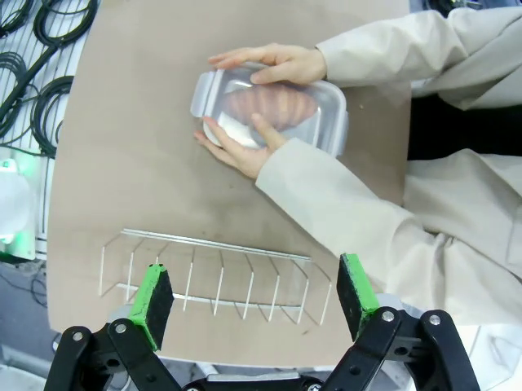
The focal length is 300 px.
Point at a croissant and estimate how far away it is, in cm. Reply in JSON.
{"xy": [285, 106], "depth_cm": 40.9}
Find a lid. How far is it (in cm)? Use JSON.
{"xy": [308, 113], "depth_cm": 42.7}
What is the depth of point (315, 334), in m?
0.48
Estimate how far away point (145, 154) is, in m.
0.43
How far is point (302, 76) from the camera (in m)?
0.36
